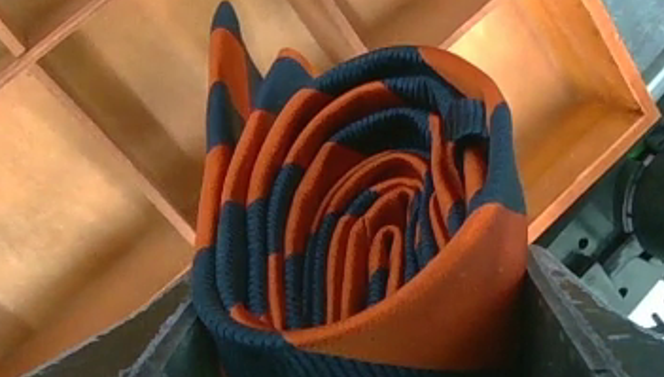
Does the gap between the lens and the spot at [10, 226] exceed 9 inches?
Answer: Yes.
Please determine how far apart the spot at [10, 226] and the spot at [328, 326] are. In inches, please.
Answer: 9 inches.
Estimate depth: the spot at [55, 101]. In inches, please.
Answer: 12 inches.
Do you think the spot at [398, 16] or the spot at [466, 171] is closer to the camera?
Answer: The spot at [466, 171].
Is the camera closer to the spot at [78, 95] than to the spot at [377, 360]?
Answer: No.
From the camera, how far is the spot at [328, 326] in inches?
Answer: 4 inches.
